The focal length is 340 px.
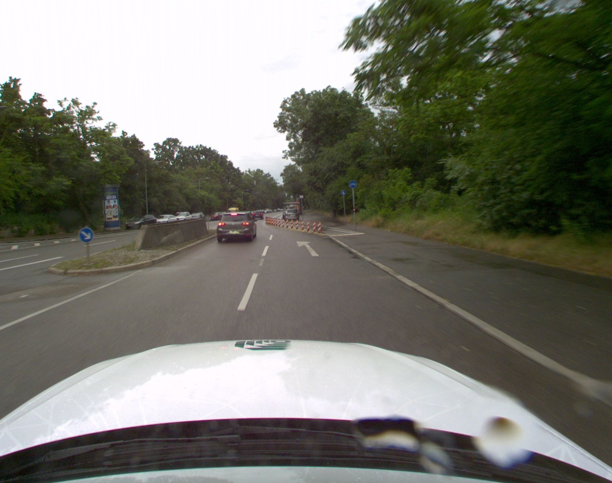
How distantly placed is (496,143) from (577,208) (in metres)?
2.75

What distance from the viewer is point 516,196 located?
1044cm

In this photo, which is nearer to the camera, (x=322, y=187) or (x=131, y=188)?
(x=322, y=187)

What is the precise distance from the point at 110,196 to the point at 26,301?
26.2m

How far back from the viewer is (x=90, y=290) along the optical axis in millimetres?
6438

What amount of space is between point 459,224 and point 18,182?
1182 inches

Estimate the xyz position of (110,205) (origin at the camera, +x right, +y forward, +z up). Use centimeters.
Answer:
(-1744, 2809, 306)

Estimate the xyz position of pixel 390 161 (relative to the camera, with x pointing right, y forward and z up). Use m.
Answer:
(7.06, 30.46, 6.95)

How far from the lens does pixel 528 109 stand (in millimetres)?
7319

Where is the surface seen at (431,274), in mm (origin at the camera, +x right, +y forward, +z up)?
(2649, 8008, -680)

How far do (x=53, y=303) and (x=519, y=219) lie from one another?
460 inches

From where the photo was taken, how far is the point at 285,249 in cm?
1327

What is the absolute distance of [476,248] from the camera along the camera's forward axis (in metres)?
11.3

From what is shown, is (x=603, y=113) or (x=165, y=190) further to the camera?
(x=165, y=190)

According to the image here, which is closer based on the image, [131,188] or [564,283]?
[564,283]

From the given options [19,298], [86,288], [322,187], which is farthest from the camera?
[322,187]

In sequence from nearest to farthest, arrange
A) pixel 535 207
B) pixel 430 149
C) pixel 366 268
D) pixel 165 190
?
pixel 366 268
pixel 535 207
pixel 430 149
pixel 165 190

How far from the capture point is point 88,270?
8.31m

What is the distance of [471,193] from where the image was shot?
12.3 m

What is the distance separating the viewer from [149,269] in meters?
9.10

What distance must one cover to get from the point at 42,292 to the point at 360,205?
25918 mm

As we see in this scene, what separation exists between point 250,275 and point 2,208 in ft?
72.6

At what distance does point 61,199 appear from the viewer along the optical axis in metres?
26.1
